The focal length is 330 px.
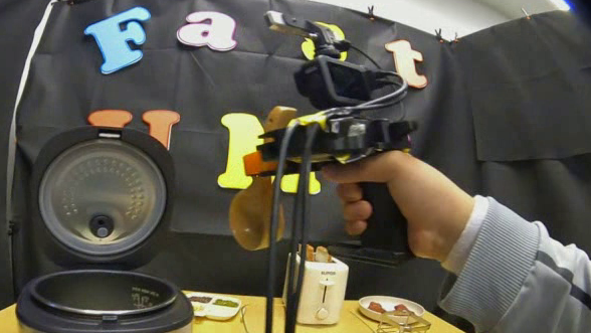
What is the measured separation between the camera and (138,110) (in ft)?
3.24

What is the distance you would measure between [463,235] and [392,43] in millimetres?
1243

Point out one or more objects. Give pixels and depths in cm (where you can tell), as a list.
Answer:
- white toaster (319, 287): 65.8 cm
- grey sleeve (545, 307)
- rice cooker (104, 331): 22.2 cm

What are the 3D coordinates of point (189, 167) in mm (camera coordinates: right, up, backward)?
(-334, 2, -985)

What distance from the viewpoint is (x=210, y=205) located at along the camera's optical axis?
972 mm

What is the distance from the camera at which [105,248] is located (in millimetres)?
406

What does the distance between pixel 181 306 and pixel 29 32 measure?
127.2 cm

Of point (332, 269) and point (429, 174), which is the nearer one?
point (429, 174)

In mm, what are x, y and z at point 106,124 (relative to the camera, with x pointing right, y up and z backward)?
(-613, 193, -943)

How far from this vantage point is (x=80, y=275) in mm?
361

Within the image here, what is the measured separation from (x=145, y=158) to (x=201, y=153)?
0.58 metres

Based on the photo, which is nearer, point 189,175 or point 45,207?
point 45,207

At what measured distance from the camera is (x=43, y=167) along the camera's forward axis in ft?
1.15

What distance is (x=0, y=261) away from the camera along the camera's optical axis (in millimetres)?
672

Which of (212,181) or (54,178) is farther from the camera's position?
(212,181)

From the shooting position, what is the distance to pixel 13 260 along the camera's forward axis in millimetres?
734

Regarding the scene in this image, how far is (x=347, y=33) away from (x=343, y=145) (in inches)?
46.17

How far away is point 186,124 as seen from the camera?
1019 millimetres
